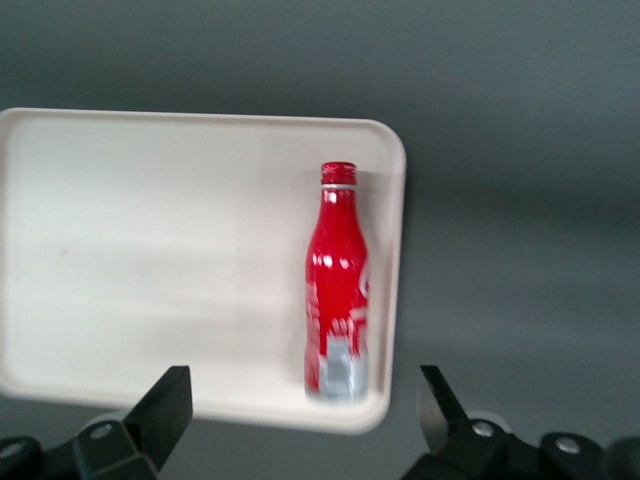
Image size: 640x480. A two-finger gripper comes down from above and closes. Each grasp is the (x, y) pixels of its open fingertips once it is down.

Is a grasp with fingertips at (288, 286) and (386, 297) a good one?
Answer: Yes

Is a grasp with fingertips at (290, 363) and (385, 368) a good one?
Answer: No

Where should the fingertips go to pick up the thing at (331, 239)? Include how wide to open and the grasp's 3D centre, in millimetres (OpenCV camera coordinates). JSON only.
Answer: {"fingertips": [[294, 284], [380, 285]], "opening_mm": 75, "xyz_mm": [11, 39, 340]}

